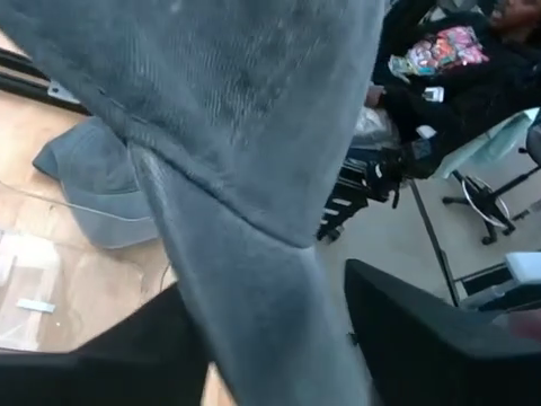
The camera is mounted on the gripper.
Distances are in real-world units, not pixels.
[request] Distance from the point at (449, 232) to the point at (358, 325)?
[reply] 264.1 centimeters
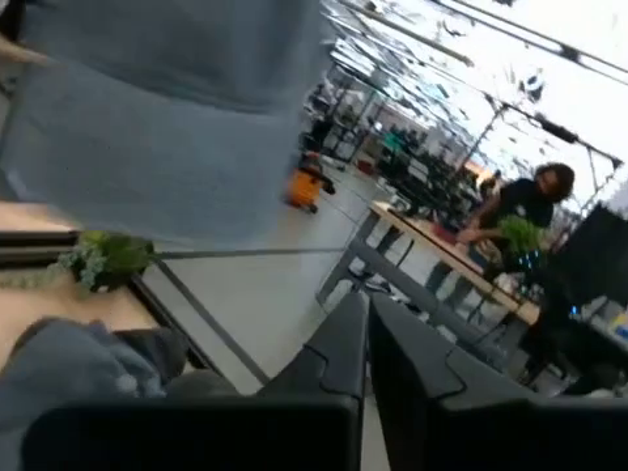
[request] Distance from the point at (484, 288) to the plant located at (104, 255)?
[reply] 234.9 centimeters
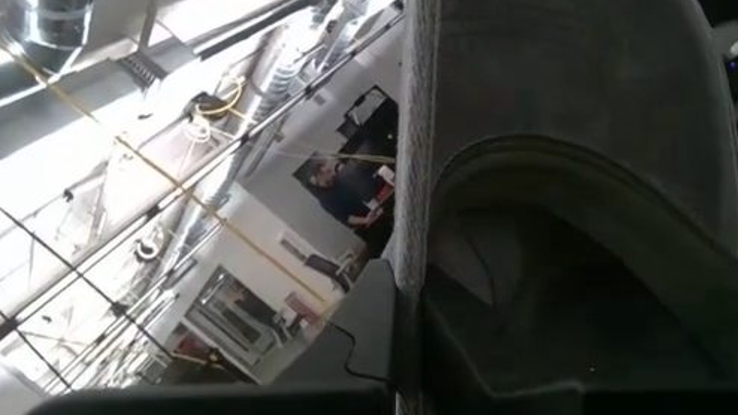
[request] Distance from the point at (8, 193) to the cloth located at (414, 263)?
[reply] 334.3 centimeters
